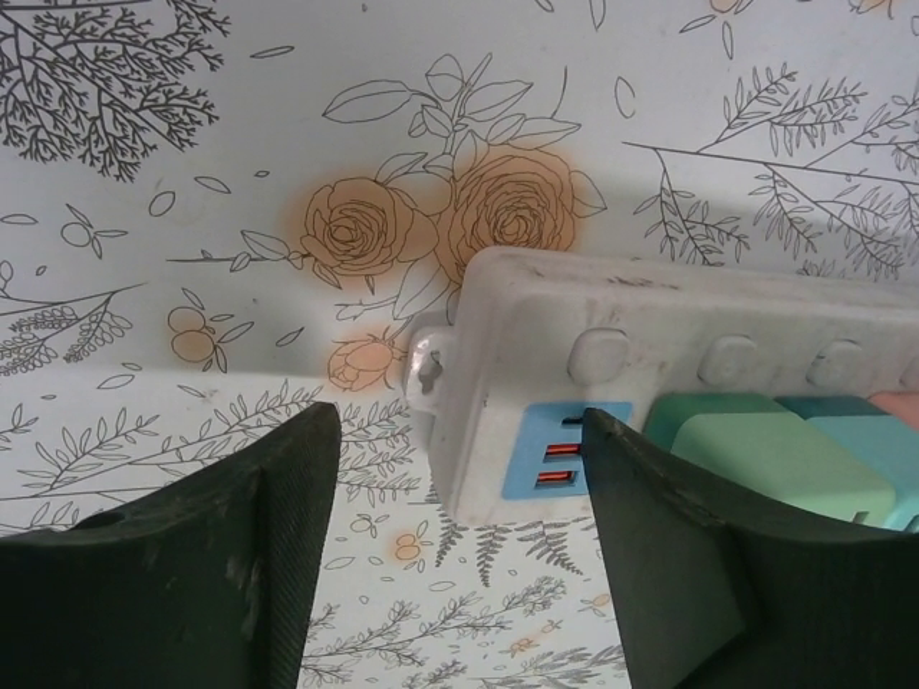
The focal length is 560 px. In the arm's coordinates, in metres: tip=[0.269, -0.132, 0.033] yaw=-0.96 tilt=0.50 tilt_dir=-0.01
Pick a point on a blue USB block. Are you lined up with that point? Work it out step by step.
Blue USB block: pixel (550, 424)
Where the gripper would land: (455, 410)
Gap right in the image ≈ 0.024 m
Gap up in the image ≈ -0.004 m
Image right, in the arm's axes = (cos(yaw), sin(yaw)) = (cos(-0.96), sin(-0.96)) = (0.574, -0.819)
Image up, in the arm's axes = (-sin(yaw), cos(yaw)) = (0.819, 0.574)
Move = gap right * image right + gap up * image up = 0.024 * (0.574, -0.819) + (-0.004) * (0.819, 0.574) = (0.011, -0.022) m
Goal = tip + move = (0.269, -0.132) + (0.011, -0.022) = (0.280, -0.154) m
Distance to move = sqrt(0.011^2 + (-0.022)^2) = 0.025 m
Lined up (within 0.02 m)? 0.025 >= 0.02, so no
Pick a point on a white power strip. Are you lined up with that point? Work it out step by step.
White power strip: pixel (560, 333)
Where the gripper would land: (455, 410)
Gap right in the image ≈ 0.024 m
Gap up in the image ≈ 0.024 m
Image right, in the arm's axes = (cos(yaw), sin(yaw)) = (cos(-0.96), sin(-0.96)) = (0.574, -0.819)
Image up, in the arm's axes = (-sin(yaw), cos(yaw)) = (0.819, 0.574)
Move = gap right * image right + gap up * image up = 0.024 * (0.574, -0.819) + 0.024 * (0.819, 0.574) = (0.033, -0.006) m
Goal = tip + move = (0.269, -0.132) + (0.033, -0.006) = (0.302, -0.138) m
Distance to move = sqrt(0.033^2 + (-0.006)^2) = 0.034 m
Lined up (within 0.02 m)? 0.034 >= 0.02, so no
